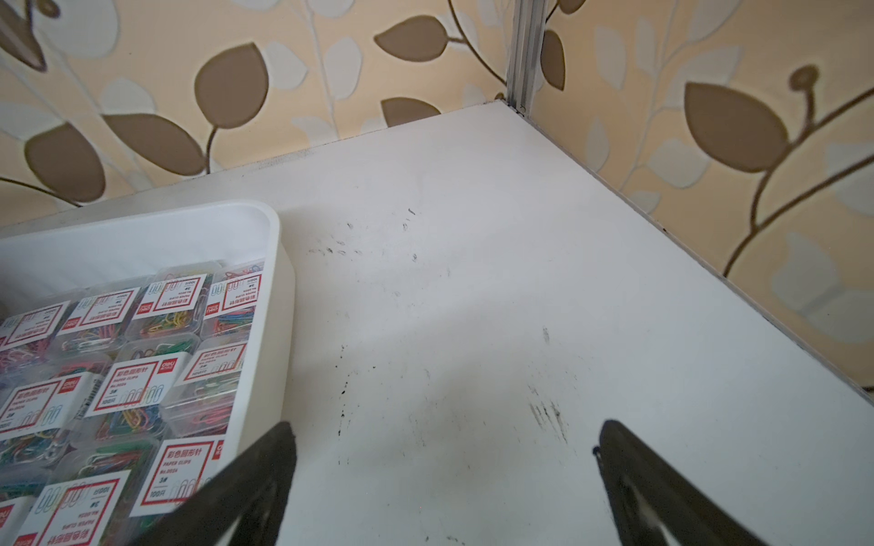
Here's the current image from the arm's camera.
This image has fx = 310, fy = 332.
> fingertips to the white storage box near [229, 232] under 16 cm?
no
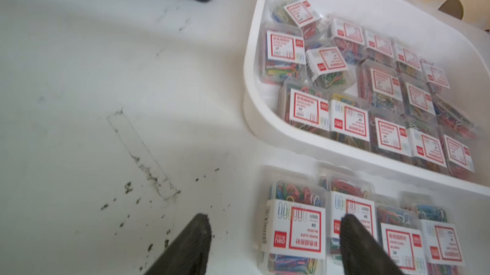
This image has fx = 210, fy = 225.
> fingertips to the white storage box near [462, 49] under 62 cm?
yes
